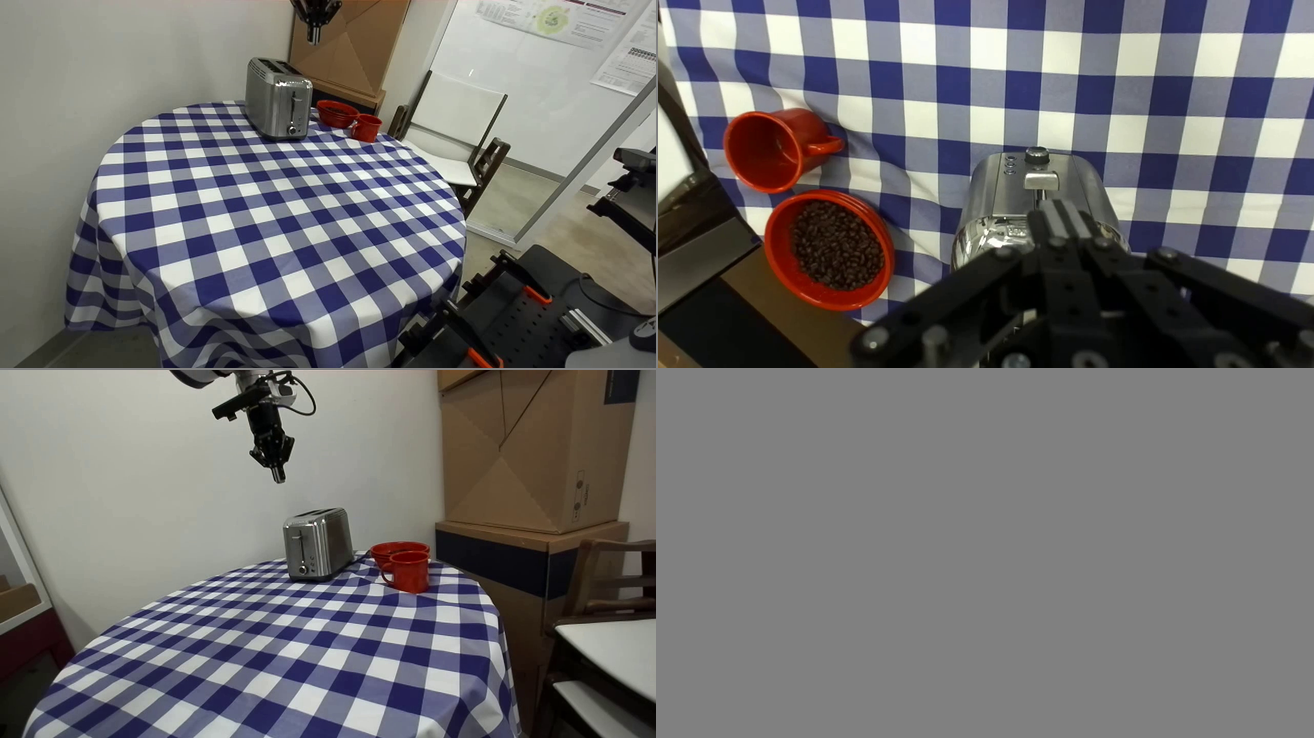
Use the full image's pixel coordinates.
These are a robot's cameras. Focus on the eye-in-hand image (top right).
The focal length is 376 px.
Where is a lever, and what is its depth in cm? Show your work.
Position in the image: (1040, 179)
Edges: (1024, 181), (1058, 181)
Apparent size = 1058 - 1024 = 34 px
Real size ≈ 2.7 cm
Distance from the camera = focal length · real size / apparent size = 376 · 2.7 / 34 = 29.9 cm
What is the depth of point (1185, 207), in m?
0.449
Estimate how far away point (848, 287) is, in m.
0.495
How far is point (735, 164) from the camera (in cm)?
41.8
